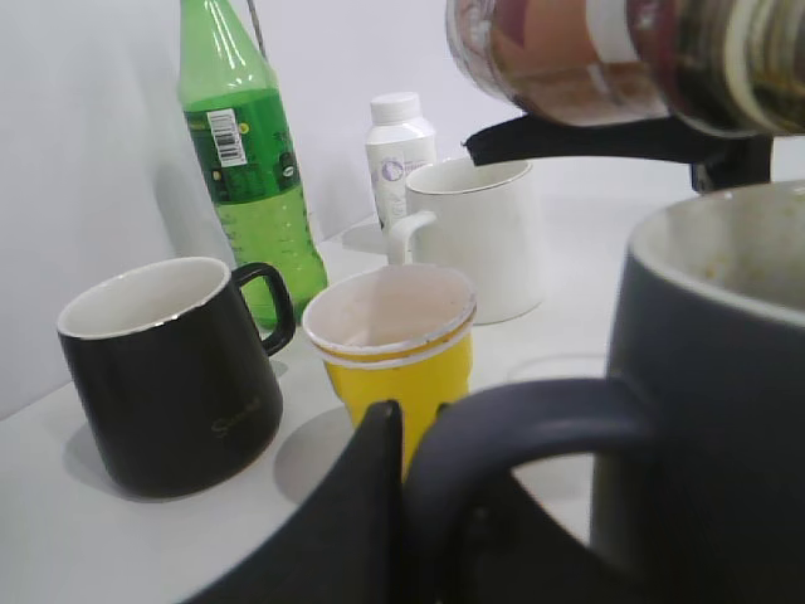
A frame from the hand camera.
In this image, is the black mug at (162,370) narrower than 5.6 cm? Answer yes or no. -> No.
Q: distance between the green bottle at (245,152) and the yellow cup at (396,346)? -> Roughly 20.8 cm in a straight line.
Which of the white mug at (477,233) and the white pill bottle at (399,152) is at the front, depth-wise? -> The white mug, it seems.
